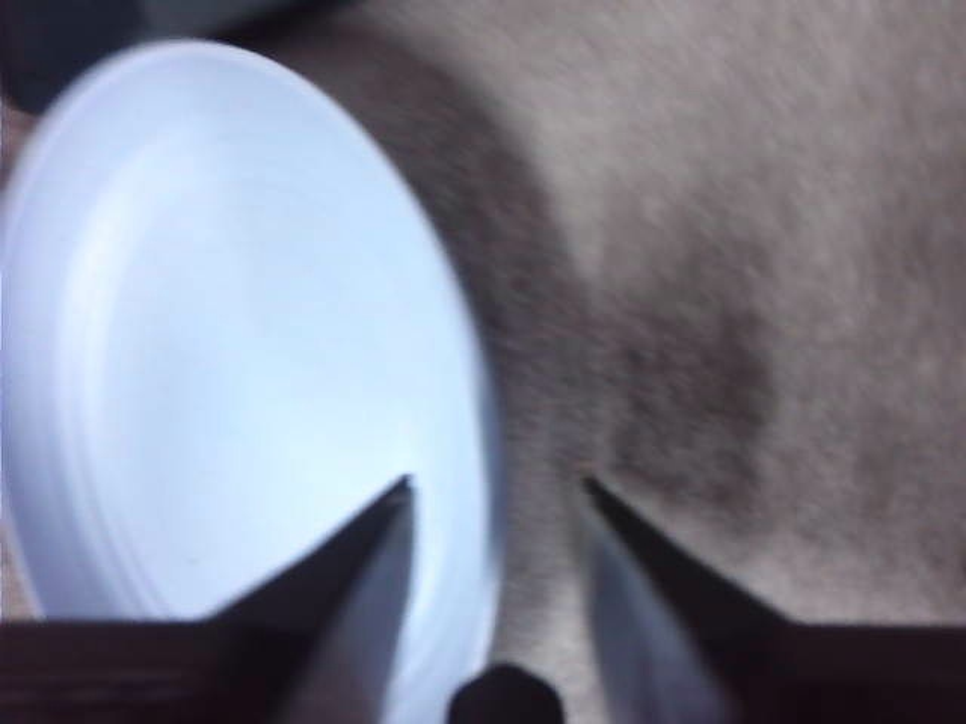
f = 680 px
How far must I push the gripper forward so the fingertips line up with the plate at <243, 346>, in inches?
2.7 inches ahead.
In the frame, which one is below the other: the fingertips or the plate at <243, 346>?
In the frame, the fingertips are below the plate at <243, 346>.
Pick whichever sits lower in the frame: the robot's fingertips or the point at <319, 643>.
The point at <319, 643> is lower in the frame.
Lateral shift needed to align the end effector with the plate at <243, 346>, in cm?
Just about 6.8 centimetres left.
